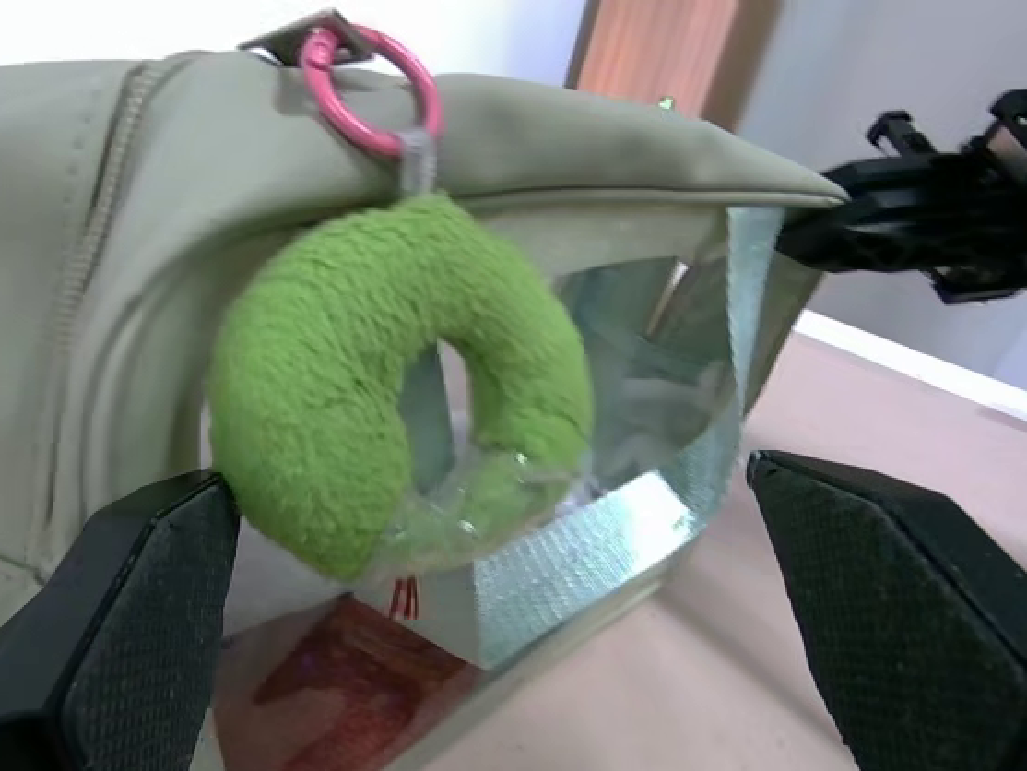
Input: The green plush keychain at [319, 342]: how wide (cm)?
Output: Roughly 5.5 centimeters
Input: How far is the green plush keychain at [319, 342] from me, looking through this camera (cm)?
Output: Roughly 9.2 centimeters
